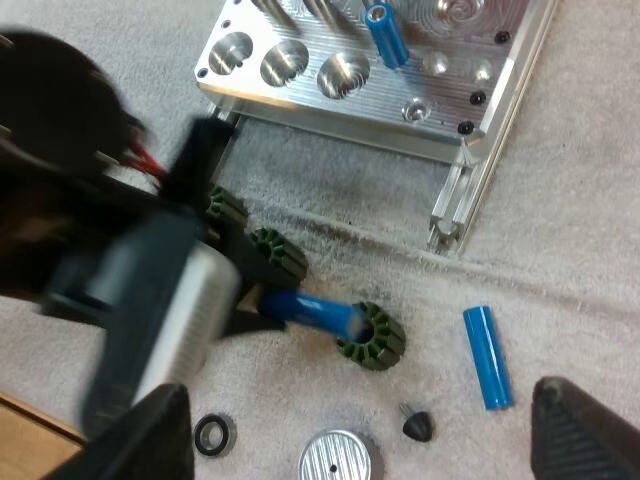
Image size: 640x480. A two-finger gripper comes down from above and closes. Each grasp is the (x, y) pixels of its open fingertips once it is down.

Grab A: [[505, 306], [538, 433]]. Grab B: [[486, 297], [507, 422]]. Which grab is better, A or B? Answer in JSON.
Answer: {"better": "B", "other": "misses"}

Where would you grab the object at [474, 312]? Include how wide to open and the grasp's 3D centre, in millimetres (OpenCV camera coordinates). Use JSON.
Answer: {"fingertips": [[458, 364], [520, 352]], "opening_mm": 40, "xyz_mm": [105, 71, 399]}

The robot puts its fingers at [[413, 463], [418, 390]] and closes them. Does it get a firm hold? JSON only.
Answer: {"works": true}

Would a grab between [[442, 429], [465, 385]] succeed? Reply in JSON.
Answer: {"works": false, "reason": "finger_hits_object"}

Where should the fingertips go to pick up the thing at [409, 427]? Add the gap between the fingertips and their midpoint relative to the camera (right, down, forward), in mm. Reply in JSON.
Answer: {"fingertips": [[414, 457], [425, 395]], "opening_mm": 40, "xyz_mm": [61, 116, 401]}

